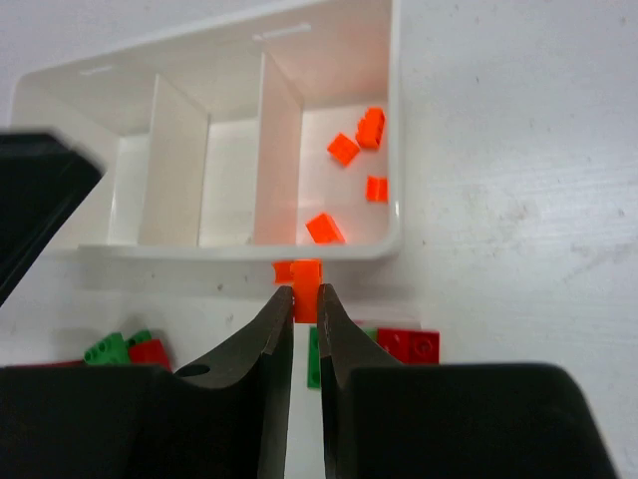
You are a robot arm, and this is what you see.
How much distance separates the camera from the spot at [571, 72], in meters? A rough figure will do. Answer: 0.24
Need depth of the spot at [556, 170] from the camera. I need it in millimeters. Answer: 240
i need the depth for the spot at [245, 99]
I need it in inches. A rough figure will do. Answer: 12
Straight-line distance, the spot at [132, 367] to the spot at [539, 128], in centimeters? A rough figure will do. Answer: 28
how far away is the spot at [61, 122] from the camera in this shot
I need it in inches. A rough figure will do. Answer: 13
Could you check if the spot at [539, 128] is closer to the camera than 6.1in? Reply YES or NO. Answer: NO
